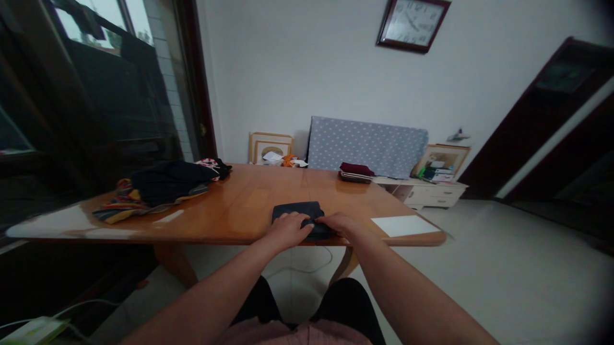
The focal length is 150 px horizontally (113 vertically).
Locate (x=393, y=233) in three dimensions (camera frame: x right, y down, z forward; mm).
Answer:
(269, 236, 483)

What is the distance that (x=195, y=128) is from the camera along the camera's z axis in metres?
1.390

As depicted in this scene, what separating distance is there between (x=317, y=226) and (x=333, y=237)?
0.211ft

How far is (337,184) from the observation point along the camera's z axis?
892 mm

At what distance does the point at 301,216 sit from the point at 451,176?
248.3 centimetres

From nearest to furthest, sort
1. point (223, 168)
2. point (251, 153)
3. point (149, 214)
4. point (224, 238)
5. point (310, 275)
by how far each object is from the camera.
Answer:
point (224, 238), point (149, 214), point (223, 168), point (310, 275), point (251, 153)

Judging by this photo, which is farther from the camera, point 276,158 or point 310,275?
point 276,158

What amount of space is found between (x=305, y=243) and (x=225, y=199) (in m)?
0.372

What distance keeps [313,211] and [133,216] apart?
570 millimetres

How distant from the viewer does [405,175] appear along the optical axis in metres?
1.954

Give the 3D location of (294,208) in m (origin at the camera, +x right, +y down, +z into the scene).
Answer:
(-0.044, 0.135, 0.494)

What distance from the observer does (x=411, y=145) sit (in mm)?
1719

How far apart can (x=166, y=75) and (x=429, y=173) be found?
2.959 meters

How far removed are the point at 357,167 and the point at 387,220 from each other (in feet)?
1.671

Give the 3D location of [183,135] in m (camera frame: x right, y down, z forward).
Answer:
(-1.187, -0.526, 1.452)

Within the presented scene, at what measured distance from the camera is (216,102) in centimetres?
148.4

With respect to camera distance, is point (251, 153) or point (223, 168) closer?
point (223, 168)

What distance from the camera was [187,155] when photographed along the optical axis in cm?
156.9

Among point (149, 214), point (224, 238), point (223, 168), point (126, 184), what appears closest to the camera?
point (224, 238)

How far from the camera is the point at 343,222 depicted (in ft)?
1.200

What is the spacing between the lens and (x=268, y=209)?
0.543 m

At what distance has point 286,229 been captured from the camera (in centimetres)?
34.0

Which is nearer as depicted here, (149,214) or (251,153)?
(149,214)
